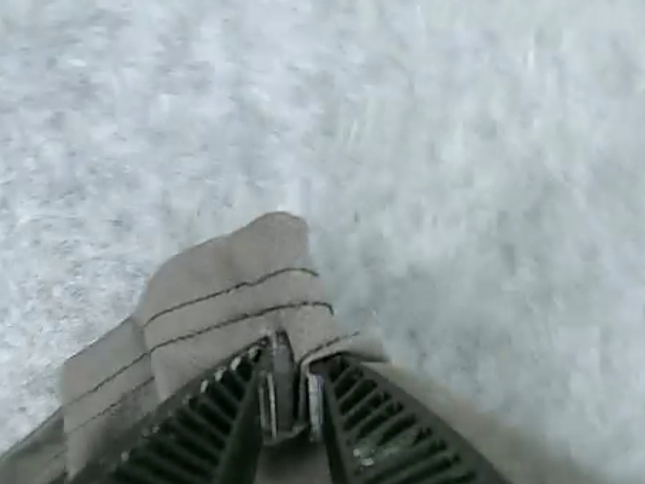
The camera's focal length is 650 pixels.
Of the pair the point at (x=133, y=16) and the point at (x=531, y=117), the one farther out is the point at (x=531, y=117).
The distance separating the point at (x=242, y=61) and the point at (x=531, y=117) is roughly 103 mm.
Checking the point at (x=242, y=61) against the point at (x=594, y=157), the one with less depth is the point at (x=242, y=61).
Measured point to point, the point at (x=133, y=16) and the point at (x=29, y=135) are 48 mm apart.
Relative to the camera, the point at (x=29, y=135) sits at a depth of 198 mm.
